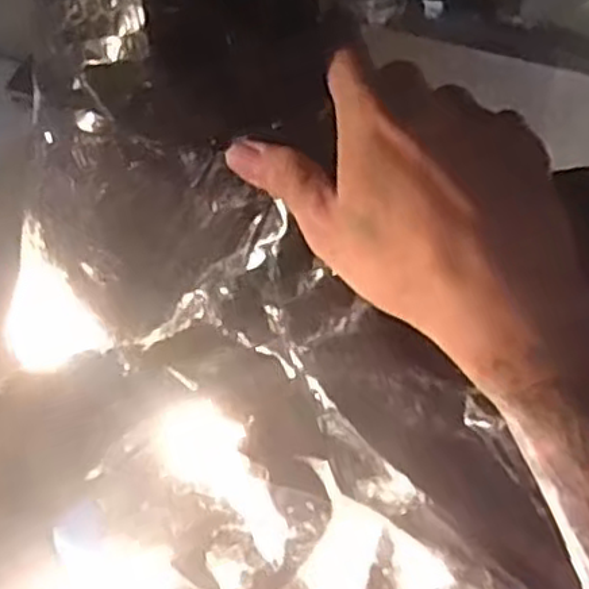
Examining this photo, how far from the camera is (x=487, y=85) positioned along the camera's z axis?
0.825m

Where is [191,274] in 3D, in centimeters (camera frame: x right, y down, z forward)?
(-4.9, -1.0, 40.6)

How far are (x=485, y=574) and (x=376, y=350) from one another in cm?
12.2

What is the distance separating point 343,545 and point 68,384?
16.0cm

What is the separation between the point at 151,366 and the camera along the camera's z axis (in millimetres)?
444

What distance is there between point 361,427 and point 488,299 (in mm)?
133

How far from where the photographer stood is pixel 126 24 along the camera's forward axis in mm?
332

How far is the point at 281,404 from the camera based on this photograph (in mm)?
426

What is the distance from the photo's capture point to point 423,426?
0.383m

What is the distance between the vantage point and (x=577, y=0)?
2.364 feet

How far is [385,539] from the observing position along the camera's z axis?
17.47 inches

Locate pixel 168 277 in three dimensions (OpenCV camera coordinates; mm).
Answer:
(-60, -9, 411)

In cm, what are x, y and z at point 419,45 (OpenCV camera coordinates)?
(11.8, -23.6, 80.7)

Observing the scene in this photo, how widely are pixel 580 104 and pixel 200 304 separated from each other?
53.3 centimetres

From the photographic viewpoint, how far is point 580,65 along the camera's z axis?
780mm

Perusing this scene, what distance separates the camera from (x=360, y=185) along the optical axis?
31.4cm
